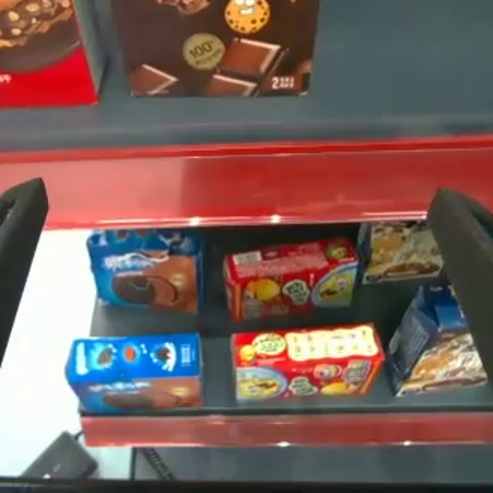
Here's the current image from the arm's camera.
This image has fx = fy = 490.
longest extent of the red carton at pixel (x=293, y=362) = 0.146 metres
